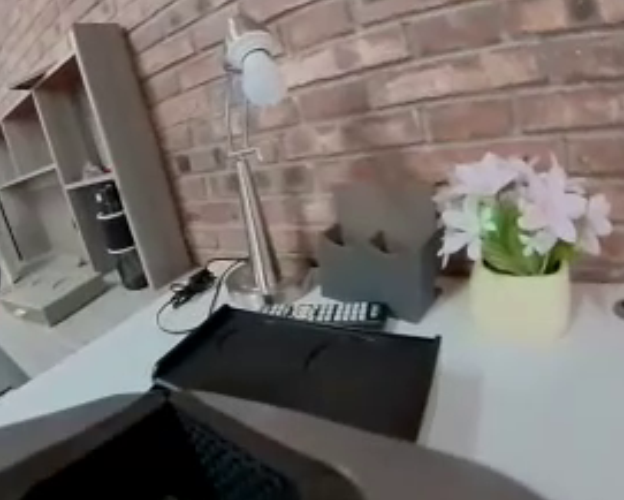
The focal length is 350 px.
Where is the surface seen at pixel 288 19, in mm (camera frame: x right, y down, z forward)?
(-12, -360, 500)

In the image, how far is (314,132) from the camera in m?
0.573

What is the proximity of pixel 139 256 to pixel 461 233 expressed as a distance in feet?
1.976

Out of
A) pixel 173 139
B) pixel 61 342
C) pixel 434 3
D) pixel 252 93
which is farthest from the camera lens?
pixel 173 139

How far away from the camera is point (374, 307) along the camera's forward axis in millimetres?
491

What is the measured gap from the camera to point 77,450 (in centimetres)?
6.0

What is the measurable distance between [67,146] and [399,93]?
2.556ft

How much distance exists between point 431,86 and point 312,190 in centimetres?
25.2

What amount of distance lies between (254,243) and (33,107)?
79.8 centimetres

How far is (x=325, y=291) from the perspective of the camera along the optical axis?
567 millimetres

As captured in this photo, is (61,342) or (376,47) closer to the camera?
(376,47)

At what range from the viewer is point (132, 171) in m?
0.651

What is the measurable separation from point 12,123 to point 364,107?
1.041 meters

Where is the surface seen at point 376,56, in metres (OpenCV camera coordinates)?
(0.107, -0.270, 0.485)

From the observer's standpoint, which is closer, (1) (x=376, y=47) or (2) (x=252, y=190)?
(1) (x=376, y=47)

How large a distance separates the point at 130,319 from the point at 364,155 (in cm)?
48.9

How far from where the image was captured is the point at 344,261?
532mm

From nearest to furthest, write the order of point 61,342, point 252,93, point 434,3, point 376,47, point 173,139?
point 252,93
point 434,3
point 376,47
point 61,342
point 173,139

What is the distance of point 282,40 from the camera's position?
52.1 centimetres

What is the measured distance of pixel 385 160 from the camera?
55.0 centimetres

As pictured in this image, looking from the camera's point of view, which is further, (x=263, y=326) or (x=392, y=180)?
(x=392, y=180)

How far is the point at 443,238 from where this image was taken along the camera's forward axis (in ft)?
1.634

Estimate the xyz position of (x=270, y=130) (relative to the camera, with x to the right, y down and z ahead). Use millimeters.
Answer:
(-64, -210, 601)
